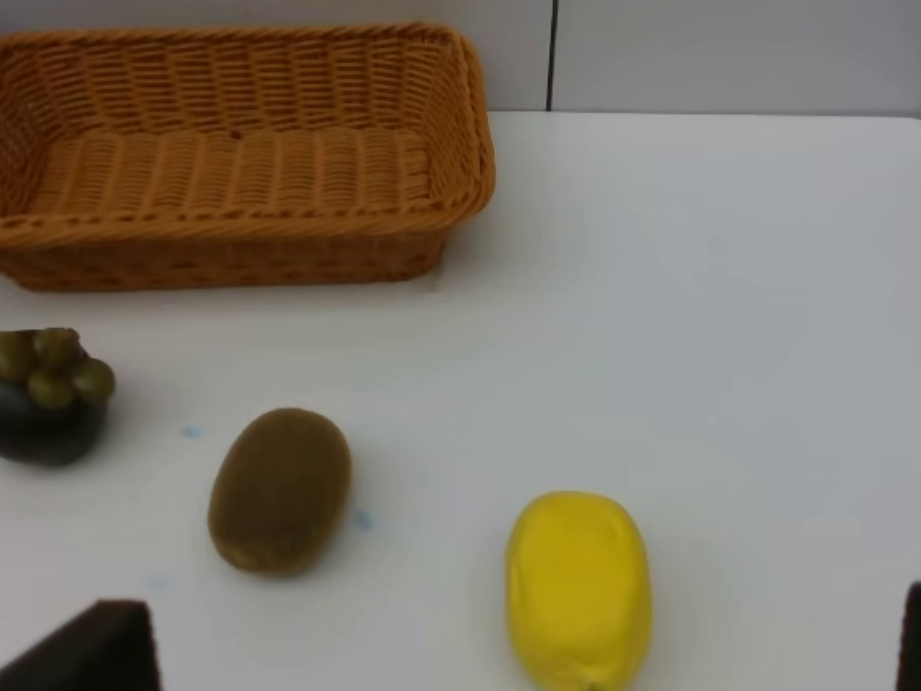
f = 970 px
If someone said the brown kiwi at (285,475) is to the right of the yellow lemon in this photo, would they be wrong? yes
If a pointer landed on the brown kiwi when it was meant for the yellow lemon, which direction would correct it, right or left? right
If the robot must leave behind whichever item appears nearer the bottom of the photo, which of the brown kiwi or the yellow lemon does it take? the brown kiwi
